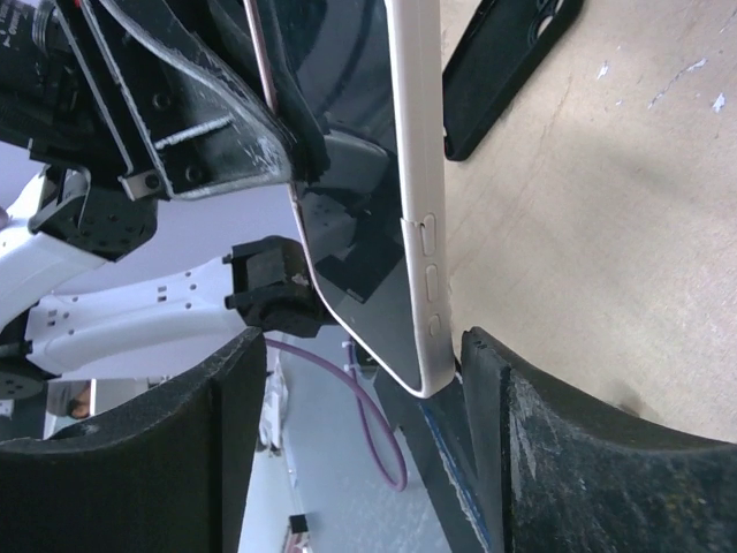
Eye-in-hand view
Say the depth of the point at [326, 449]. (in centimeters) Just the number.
71.2
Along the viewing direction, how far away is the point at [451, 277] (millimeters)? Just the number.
406
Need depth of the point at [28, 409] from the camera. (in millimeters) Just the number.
1099
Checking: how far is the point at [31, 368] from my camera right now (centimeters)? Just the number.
44.4
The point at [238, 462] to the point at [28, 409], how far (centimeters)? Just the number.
125.1
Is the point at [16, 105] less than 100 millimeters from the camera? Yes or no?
no
